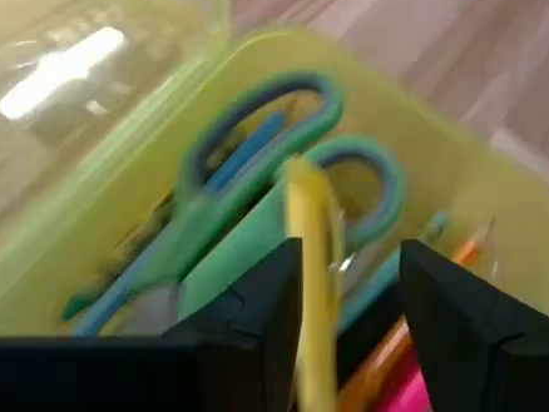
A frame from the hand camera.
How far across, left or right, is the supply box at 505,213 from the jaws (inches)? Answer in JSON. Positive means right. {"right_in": 2.7}
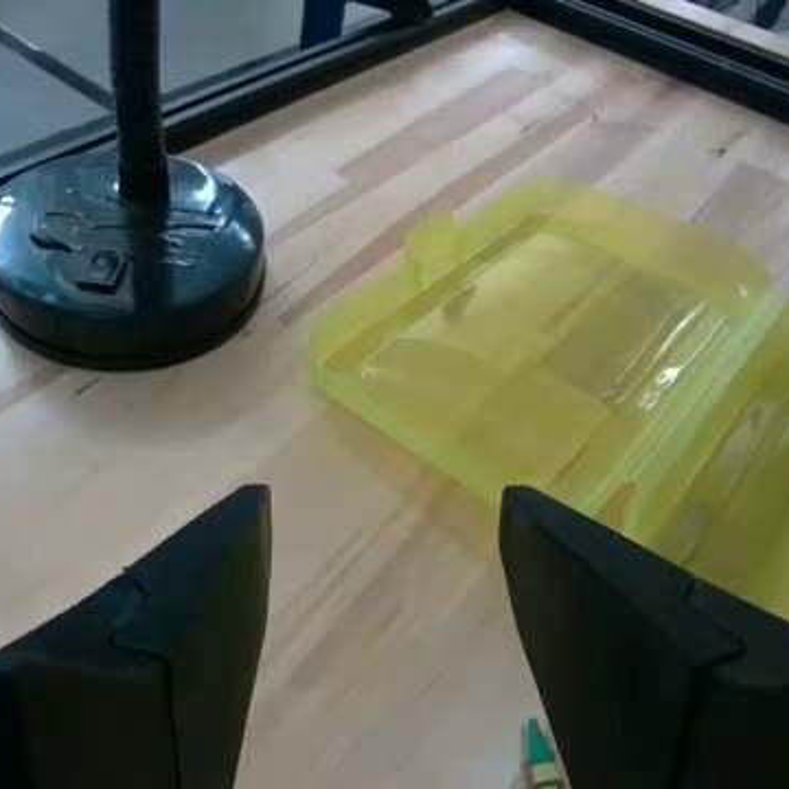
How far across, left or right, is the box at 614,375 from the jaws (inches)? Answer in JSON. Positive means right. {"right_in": 4.8}
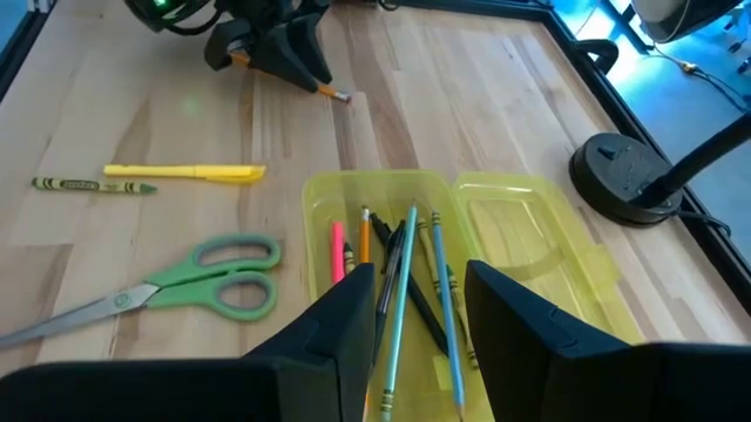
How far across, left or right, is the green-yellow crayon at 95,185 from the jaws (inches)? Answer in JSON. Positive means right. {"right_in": -10.2}
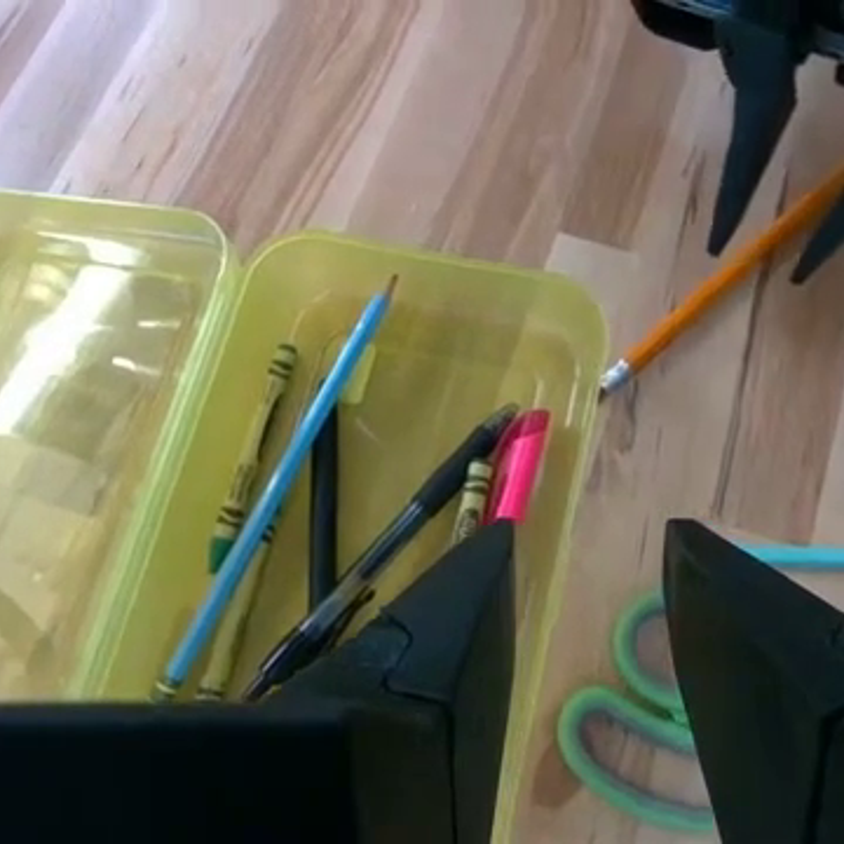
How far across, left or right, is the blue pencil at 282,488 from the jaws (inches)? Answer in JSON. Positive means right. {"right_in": -4.0}
